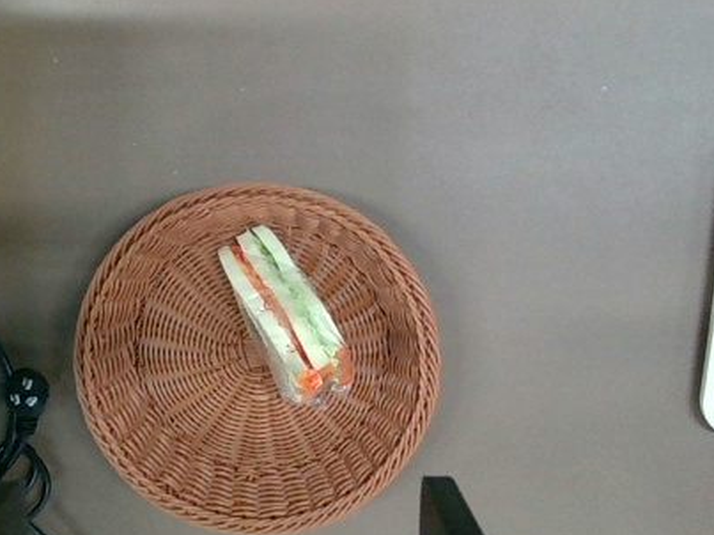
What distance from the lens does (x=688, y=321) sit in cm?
62.6

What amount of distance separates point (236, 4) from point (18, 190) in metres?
0.247

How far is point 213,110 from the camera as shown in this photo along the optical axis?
57.3cm

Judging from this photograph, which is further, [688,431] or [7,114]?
[688,431]

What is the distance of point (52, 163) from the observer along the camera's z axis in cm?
57.3

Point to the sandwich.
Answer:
(287, 316)

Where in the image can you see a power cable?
(16, 401)

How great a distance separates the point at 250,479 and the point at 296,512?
5.2 centimetres

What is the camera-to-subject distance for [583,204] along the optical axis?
0.604 meters

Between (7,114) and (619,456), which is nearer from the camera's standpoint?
(7,114)

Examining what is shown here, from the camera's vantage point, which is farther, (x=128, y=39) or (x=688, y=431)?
(x=688, y=431)

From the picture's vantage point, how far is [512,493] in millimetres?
645

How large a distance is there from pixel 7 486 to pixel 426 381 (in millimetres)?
428

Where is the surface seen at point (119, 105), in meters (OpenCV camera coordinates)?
(-0.203, -0.138, 0.568)

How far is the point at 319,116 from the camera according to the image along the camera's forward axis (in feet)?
1.898

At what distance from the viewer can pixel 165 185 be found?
58.1 cm

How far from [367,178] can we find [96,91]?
243 millimetres

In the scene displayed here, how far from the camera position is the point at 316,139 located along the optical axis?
0.582 meters

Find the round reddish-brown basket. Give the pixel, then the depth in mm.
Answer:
(178,376), 598 mm

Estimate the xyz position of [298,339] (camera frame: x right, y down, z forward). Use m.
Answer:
(-0.043, 0.051, 0.503)
